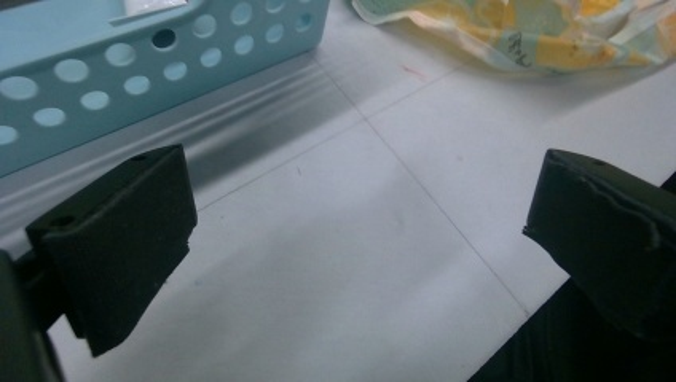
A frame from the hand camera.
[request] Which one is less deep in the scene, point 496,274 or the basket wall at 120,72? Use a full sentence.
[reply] Comparing how far point 496,274 and the basket wall at 120,72 are from the camera, the nearer is the basket wall at 120,72.
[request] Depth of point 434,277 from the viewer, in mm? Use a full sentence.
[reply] In camera coordinates, point 434,277 has a depth of 139 mm.
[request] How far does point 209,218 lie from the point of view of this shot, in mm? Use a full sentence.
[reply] In this image, the depth of point 209,218 is roughly 137 mm.
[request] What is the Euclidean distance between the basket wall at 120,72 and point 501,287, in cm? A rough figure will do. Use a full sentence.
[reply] The 3D distance between the basket wall at 120,72 and point 501,287 comes to 17 cm.
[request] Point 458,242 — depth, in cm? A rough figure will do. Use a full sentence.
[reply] From where the picture was taken, point 458,242 is about 15 cm away.
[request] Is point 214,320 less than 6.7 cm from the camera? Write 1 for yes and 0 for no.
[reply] 0
